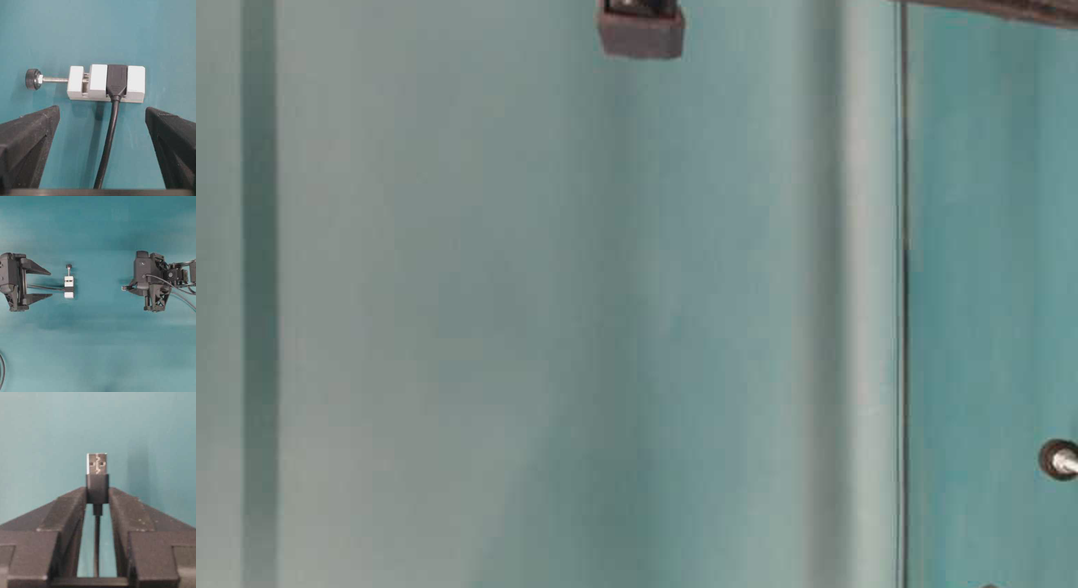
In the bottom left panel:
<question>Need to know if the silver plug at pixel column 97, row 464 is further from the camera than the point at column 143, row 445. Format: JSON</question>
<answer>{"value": false}</answer>
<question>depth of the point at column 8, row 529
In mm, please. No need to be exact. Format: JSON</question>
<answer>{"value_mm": 85}</answer>
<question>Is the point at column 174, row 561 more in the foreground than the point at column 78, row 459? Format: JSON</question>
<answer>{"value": true}</answer>
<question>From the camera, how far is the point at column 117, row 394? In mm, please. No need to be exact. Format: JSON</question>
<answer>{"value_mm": 218}</answer>
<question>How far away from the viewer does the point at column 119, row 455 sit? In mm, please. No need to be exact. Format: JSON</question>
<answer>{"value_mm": 212}</answer>
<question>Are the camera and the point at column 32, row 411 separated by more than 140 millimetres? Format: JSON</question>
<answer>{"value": true}</answer>
